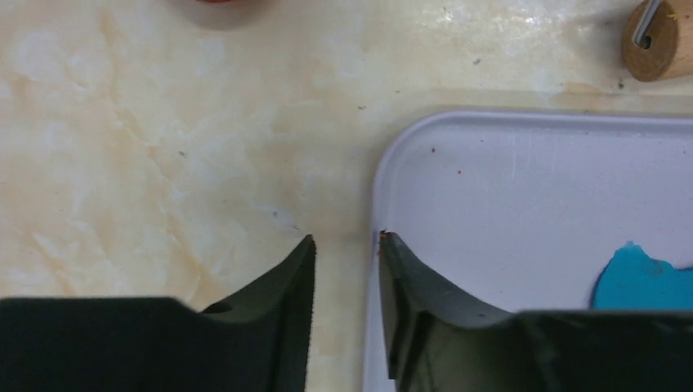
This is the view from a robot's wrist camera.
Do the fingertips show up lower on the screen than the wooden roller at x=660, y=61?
Yes.
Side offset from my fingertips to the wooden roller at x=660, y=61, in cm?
It comes to 11.2 centimetres to the right.
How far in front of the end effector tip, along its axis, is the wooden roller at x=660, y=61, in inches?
1.5 inches.
